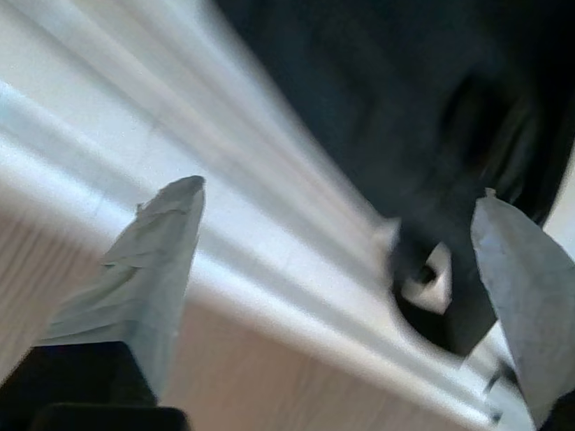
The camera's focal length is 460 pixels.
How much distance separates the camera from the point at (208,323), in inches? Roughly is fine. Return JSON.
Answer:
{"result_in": 17}
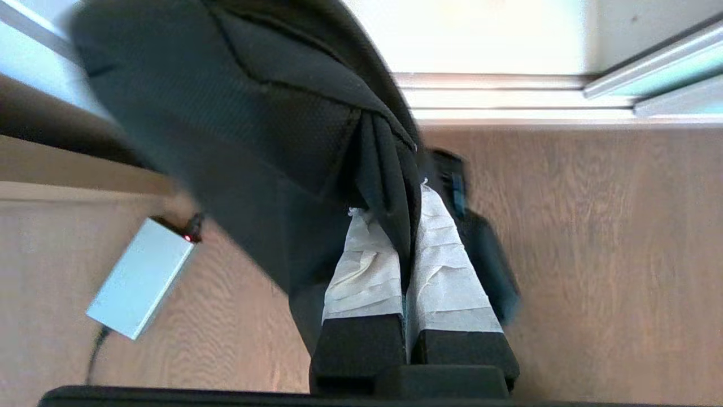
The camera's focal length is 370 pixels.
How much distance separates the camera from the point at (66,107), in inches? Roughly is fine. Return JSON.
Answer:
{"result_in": 18}
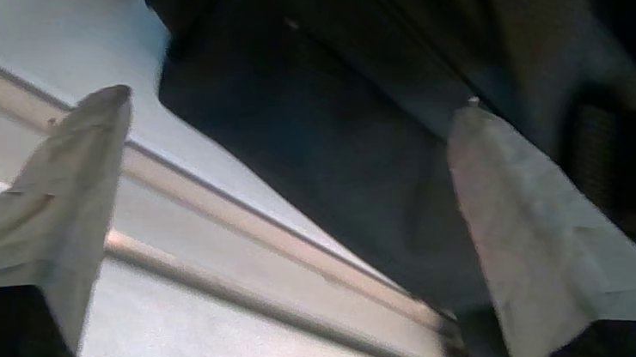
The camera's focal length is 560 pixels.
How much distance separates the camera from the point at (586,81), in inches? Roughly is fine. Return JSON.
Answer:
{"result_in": 6}
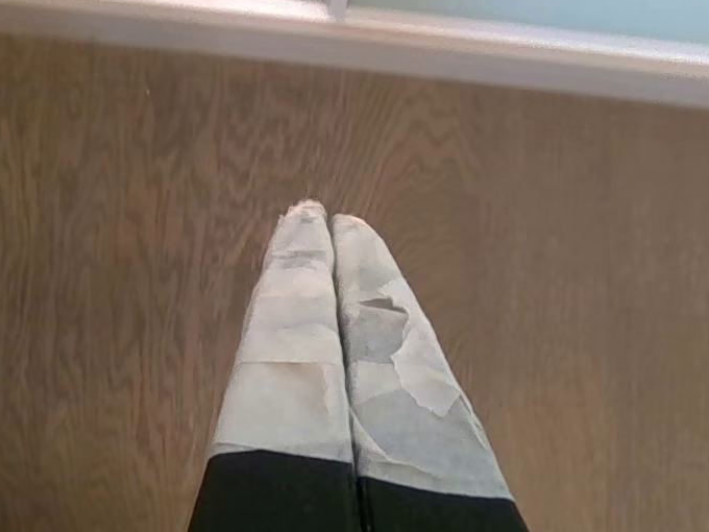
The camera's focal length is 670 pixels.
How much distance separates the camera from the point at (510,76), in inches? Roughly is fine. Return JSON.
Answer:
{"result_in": 28}
